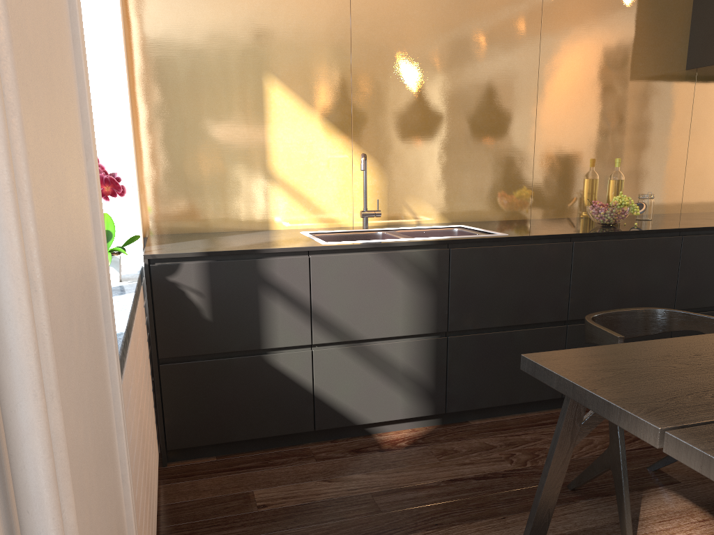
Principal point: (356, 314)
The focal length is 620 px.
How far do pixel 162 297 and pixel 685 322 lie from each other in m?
1.98

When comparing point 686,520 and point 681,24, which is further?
point 681,24

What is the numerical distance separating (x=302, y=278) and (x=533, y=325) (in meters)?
1.16

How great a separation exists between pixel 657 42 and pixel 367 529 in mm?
3207

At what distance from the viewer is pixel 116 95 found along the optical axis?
240cm

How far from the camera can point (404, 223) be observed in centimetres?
336

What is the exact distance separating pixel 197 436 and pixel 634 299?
2.17 m

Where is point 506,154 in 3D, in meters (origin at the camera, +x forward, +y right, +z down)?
(3.44, 0.84, -0.89)

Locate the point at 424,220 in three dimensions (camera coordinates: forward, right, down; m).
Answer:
(3.39, 0.37, -0.51)

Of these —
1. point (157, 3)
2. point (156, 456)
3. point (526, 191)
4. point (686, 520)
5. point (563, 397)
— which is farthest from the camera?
point (526, 191)

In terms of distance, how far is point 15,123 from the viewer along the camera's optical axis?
45 centimetres

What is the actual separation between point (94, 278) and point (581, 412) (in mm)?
1353

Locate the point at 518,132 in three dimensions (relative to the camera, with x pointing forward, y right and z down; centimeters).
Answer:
(343, 90, -101)

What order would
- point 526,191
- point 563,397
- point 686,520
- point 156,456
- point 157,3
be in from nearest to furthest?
point 686,520
point 156,456
point 157,3
point 563,397
point 526,191

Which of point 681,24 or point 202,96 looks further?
point 681,24

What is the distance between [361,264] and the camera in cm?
260

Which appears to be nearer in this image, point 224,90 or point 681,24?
point 224,90

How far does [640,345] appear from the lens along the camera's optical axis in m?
1.85

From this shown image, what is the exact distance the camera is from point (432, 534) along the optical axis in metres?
2.07

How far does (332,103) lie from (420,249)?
3.18 feet

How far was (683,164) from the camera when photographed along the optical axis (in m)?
3.80

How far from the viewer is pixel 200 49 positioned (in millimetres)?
2880

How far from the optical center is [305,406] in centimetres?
268
